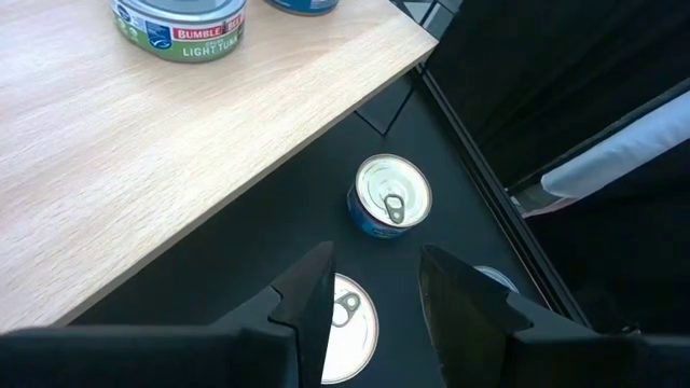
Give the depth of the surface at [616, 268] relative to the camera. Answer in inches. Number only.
45.2
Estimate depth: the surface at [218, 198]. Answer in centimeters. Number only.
19.3
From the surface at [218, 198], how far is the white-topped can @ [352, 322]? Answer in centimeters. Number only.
15.7
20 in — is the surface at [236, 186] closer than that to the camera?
Yep.
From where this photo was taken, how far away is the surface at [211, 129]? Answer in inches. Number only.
8.4
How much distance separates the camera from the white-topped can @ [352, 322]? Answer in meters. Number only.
0.285
